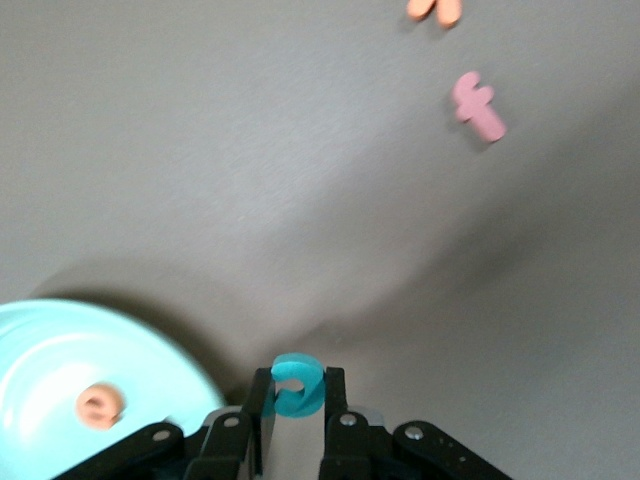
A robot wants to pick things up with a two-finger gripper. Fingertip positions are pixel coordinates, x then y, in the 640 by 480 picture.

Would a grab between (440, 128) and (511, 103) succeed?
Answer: Yes

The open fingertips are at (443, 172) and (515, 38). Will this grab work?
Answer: Yes

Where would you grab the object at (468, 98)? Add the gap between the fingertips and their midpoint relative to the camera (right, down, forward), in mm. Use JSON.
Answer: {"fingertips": [[425, 125], [524, 95]], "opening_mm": 47, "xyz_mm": [72, -63, 182]}

